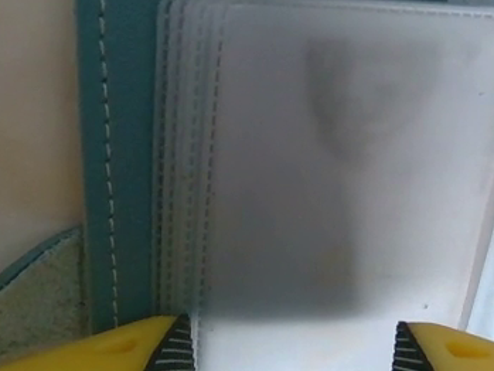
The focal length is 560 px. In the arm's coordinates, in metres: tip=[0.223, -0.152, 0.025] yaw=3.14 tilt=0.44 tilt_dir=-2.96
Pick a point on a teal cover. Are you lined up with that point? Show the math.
Teal cover: at (122, 153)
Where the gripper would land: (283, 330)
Error right in the image ≈ -0.023 m
Error up in the image ≈ 0.036 m
Image right, in the arm's axes = (cos(yaw), sin(yaw)) = (cos(3.14), sin(3.14)) = (-1.000, 0.002)
Image up, in the arm's axes = (-sin(yaw), cos(yaw)) = (-0.002, -1.000)
Move = error right × image right + error up × image up = -0.023 × (-1.000, 0.002) + 0.036 × (-0.002, -1.000) = (0.023, -0.036) m
Goal = tip + move = (0.223, -0.152) + (0.023, -0.036) = (0.246, -0.188) m
Distance to move = √(0.023² + (-0.036)²) = 0.043 m
Lined up (within 0.02 m)? 0.043 ≥ 0.02, so no
